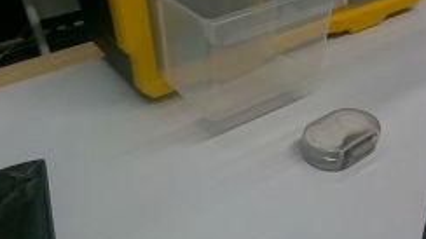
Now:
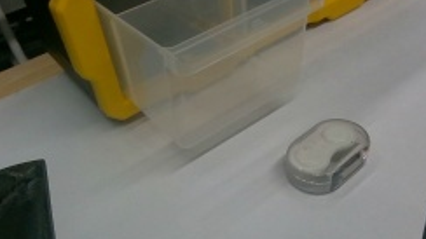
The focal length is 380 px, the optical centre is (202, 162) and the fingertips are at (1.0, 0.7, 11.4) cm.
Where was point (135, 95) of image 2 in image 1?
[169, 75]
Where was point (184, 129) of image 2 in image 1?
[211, 109]
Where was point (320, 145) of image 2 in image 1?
[334, 128]
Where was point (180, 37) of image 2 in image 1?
[220, 14]
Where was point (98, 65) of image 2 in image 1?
[140, 41]
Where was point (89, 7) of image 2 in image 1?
out of view
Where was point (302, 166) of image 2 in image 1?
[317, 144]
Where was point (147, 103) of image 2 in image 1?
[180, 84]
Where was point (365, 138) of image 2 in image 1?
[377, 127]
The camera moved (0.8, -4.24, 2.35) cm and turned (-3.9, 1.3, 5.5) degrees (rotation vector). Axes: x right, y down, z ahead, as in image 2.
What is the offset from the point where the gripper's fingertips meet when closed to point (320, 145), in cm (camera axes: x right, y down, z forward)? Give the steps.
Match in image 1: (334, 128)
Lens distortion: small
Corrected for the turn = (334, 128) rotated by (3.9, -1.3, -5.5) degrees = (321, 90)
Parallax in y = 90 − 145 = -55 px
Pixels from centre = 90 − 162 = -72 px
Depth = (focal length × move down − pixels from centre × move ahead) / parallax = (380 × (-4.24) − (-72) × 2.35) / (-55) = (-1611.2 − (-169.2)) / (-55) = -1442 / (-55) = 26.2 cm
Right of the camera = (x − centre x) × depth / focal length = (320 − 202) × 26.2 / 380 = 8.1 cm
Down from the camera = (y − centre y) × depth / focal length = (145 − 162) × 26.2 / 380 = -1.2 cm
Offset = (right, down, depth) − fingertips = (8.1, -1.2, 26.2) − (1.0, 0.7, 11.4) = (7.1, -1.9, 14.8) cm
Between the fingers? no
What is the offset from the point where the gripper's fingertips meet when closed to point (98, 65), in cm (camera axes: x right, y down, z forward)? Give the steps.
Match in image 1: (140, 41)
Lens distortion: small
Corrected for the turn = (140, 41) rotated by (3.9, -1.3, -5.5) degrees = (117, 18)
Parallax in y = 18 − 65 = -47 px
Pixels from centre = 18 − 162 = -144 px
Depth = (focal length × move down − pixels from centre × move ahead) / parallax = (380 × (-4.24) − (-144) × 2.35) / (-47) = (-1611.2 − (-338.4)) / (-47) = -1272.8 / (-47) = 27.1 cm
Right of the camera = (x − centre x) × depth / focal length = (98 − 202) × 27.1 / 380 = -7.4 cm
Down from the camera = (y − centre y) × depth / focal length = (65 − 162) × 27.1 / 380 = -6.9 cm
Offset = (right, down, depth) − fingertips = (-7.4, -6.9, 27.1) − (1.0, 0.7, 11.4) = (-8.4, -7.6, 15.7) cm
Between the fingers? no
